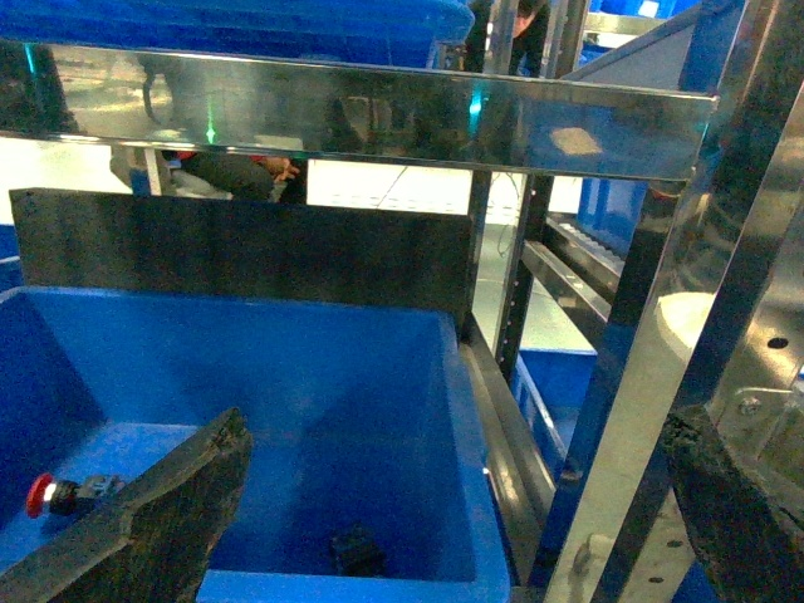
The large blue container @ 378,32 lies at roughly 0.24 m from the camera.
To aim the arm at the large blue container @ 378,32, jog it 0.03 m to the left and 0.06 m up.
